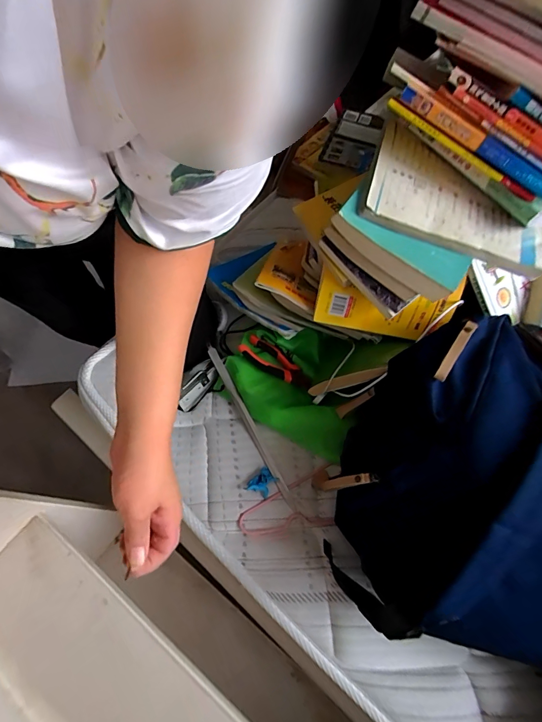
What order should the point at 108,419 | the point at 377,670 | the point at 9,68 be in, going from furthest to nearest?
the point at 108,419 > the point at 377,670 > the point at 9,68

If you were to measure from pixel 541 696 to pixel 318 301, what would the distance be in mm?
570

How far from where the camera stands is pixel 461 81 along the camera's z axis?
41.7 cm

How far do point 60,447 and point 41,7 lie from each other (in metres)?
1.111

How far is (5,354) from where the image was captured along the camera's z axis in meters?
1.150

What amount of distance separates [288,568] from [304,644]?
0.093 m

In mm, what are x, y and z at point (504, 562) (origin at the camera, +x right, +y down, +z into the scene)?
(239, 207, 375)

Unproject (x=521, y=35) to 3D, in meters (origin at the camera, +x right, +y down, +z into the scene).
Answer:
(0.257, -0.335, 0.375)

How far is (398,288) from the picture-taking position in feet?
1.545

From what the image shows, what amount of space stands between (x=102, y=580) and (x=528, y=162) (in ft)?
2.483

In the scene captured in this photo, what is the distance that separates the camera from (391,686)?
0.465 m

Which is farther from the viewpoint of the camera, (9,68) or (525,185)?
(525,185)

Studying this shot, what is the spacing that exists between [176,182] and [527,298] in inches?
22.98

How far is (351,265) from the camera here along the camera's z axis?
490 millimetres

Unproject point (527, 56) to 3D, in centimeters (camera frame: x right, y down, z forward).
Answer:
(26.8, -31.7, 38.1)

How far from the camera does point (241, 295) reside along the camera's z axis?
636 mm

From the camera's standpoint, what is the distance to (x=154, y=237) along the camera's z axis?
288 mm

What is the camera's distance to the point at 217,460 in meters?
0.587

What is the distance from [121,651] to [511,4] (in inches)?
33.69

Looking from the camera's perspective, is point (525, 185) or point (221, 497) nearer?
point (525, 185)

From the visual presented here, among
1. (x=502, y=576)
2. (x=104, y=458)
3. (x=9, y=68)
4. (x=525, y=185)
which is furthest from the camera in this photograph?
(x=104, y=458)

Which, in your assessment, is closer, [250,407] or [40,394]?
[250,407]

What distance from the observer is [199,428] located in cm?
62.4
